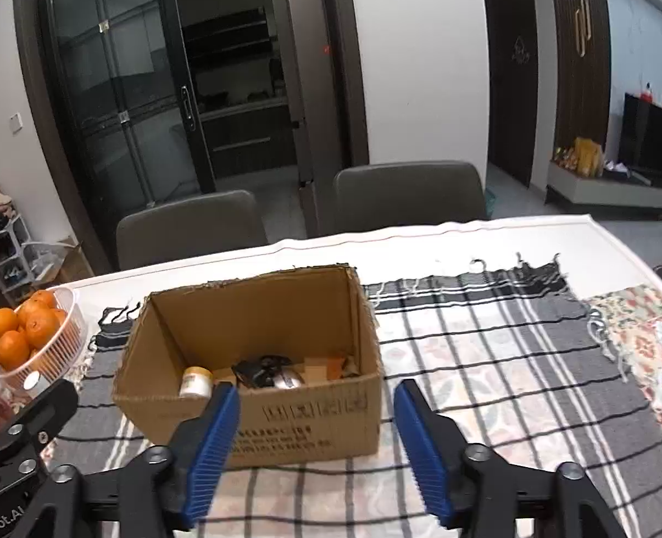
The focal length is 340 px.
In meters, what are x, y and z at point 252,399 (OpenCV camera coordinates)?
(-0.058, 0.097, 0.236)

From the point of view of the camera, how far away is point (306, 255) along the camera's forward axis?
66.9cm

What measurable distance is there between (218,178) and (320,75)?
7.384 feet

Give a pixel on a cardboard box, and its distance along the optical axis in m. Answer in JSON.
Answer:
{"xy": [305, 430], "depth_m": 0.270}

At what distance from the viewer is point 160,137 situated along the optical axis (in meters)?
1.39

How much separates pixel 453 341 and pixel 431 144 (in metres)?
1.24

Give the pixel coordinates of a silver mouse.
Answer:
[287, 381]

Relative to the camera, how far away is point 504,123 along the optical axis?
2920 mm

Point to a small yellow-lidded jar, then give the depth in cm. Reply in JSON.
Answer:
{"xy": [196, 381], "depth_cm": 36.7}

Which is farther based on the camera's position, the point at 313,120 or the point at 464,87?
the point at 313,120

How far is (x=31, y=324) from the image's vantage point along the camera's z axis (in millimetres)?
394

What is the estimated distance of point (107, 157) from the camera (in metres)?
1.39

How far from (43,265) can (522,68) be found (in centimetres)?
389.1

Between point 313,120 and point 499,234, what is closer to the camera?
point 499,234

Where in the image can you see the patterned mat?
[656, 351]

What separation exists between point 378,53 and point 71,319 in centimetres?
138.8

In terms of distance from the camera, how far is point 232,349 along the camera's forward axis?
1.335 ft

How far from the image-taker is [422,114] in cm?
135.6

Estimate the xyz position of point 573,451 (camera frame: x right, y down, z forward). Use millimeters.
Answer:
(289, 202, 277)

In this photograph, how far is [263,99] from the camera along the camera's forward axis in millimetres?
3073

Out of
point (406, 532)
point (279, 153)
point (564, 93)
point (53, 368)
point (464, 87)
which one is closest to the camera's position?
point (406, 532)
